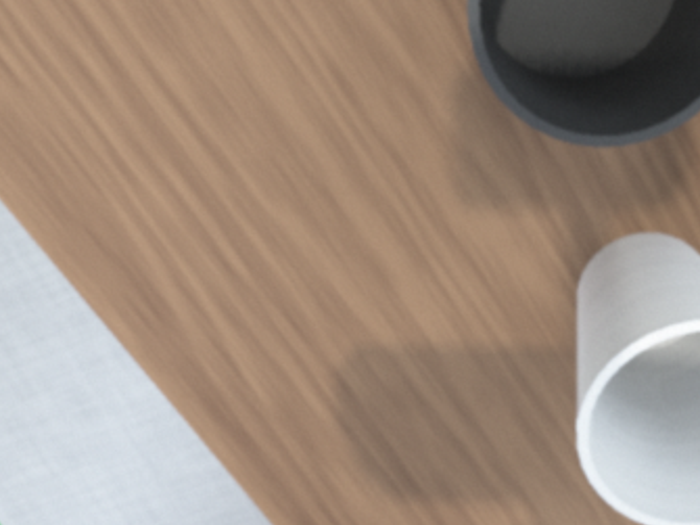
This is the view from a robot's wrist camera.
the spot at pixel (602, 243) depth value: 32.4 cm
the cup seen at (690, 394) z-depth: 30.6 cm
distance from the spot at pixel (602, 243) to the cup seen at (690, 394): 6.3 cm
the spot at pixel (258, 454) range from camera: 38.0 cm
